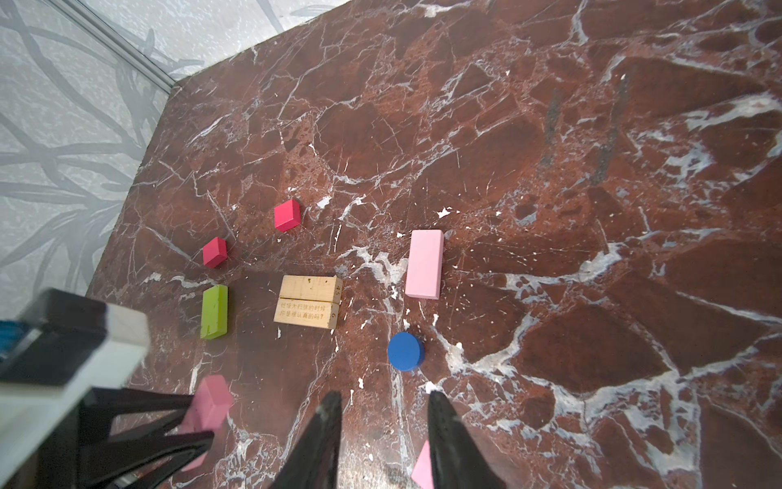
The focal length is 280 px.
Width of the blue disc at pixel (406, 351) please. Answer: It's about 3.3 centimetres across.
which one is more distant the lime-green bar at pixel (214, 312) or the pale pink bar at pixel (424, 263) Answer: The lime-green bar sits farther back.
